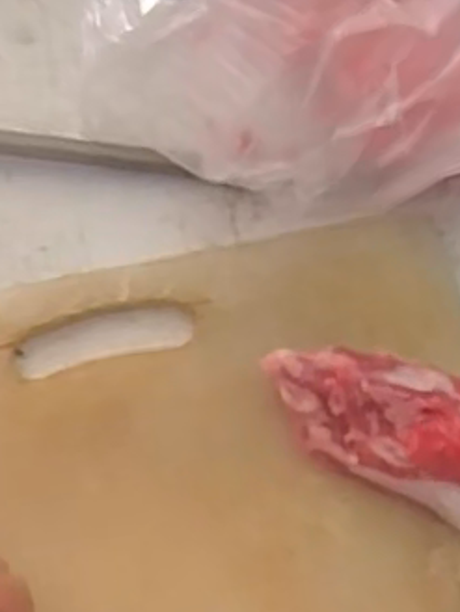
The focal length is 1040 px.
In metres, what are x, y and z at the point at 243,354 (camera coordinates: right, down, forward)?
(0.006, 0.022, 0.500)

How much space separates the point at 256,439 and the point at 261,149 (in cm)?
13.6

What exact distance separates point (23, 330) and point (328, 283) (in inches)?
5.91

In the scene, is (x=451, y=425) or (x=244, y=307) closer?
(x=451, y=425)

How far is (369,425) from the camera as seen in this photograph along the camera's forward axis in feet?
1.544

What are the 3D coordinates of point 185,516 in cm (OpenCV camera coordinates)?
(-1.9, 9.0, 46.7)

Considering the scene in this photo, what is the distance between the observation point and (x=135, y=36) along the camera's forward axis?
0.485 m

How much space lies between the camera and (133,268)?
19.93 inches

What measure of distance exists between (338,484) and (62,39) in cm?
27.6

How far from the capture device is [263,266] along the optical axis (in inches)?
20.35

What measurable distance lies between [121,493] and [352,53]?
0.220 m

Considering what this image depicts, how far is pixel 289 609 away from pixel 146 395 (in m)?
0.110

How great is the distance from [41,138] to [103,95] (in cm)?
4.1

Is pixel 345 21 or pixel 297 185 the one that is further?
pixel 297 185

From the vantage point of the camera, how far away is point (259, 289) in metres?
0.514

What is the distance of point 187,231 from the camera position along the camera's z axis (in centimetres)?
52.6

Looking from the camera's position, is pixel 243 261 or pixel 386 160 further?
pixel 243 261

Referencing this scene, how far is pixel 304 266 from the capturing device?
52.0cm

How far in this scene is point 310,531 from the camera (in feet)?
1.545

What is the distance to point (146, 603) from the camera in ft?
1.493

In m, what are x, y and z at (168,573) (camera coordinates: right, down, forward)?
(-0.026, 0.112, 0.460)
